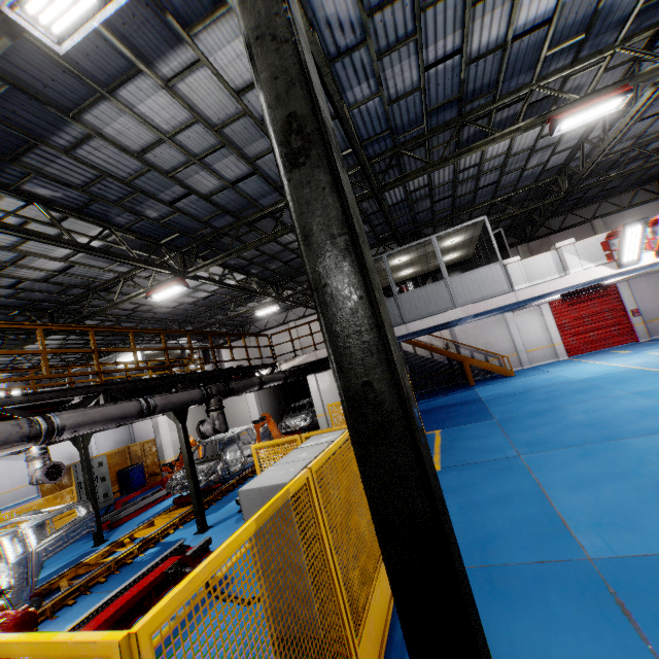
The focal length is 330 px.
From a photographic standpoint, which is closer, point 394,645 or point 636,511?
point 394,645

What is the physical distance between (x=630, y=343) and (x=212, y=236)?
24.7 metres

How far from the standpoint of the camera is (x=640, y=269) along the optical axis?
44.3 feet

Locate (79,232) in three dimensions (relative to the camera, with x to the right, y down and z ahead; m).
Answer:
(-7.58, -2.96, 10.01)

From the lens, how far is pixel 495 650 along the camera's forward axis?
3316 mm

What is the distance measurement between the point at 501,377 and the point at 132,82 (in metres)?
22.0

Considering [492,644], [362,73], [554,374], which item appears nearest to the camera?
[492,644]

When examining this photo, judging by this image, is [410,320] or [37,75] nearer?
[37,75]

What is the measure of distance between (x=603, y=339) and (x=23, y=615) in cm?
2701

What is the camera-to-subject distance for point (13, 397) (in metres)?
5.77

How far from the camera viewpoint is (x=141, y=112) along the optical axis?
6719 millimetres

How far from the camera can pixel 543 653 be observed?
3.16 metres

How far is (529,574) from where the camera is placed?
13.7 ft

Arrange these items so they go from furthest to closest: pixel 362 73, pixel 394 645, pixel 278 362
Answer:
pixel 278 362 → pixel 362 73 → pixel 394 645

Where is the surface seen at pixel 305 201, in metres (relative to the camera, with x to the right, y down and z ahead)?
(-0.17, -0.91, 2.34)

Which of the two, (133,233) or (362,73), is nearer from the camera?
(362,73)

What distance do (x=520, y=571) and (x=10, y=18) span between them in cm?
915

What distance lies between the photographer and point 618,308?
20.5 metres

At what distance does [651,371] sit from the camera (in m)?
12.4

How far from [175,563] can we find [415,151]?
40.2 feet

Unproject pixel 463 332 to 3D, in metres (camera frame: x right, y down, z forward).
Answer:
(9.52, 0.18, 23.34)

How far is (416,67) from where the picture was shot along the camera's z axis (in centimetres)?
743

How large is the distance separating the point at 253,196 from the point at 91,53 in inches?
212
